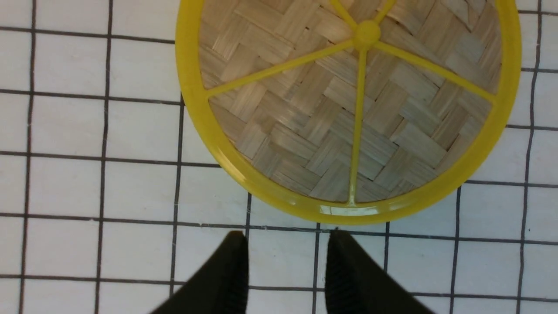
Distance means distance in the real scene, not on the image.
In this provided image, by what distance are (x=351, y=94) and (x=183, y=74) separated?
0.103 m

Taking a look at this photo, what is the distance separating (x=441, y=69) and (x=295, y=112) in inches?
3.60

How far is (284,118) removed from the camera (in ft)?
0.771

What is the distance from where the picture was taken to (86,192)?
0.255m

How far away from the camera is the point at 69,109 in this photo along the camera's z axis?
0.834 feet

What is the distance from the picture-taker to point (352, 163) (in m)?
0.239

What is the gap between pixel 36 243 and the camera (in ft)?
0.832

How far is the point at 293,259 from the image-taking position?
0.869 ft

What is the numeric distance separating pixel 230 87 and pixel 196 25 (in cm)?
4.3

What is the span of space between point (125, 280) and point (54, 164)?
8.7 centimetres

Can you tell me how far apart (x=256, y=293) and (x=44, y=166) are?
16.0 centimetres

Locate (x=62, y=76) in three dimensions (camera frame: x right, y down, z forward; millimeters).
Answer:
(-140, -55, 254)

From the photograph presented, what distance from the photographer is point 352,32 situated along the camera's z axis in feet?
0.745

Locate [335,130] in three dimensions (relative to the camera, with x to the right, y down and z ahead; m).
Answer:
(0.032, -0.019, 0.235)

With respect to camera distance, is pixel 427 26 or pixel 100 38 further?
pixel 100 38

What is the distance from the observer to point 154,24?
257mm

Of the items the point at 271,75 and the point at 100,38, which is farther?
the point at 100,38

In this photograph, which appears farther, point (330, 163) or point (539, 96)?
point (539, 96)

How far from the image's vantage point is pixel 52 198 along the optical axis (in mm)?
254

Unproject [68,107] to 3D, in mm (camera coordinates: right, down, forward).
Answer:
(-137, -35, 254)

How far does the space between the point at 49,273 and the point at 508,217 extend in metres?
0.309
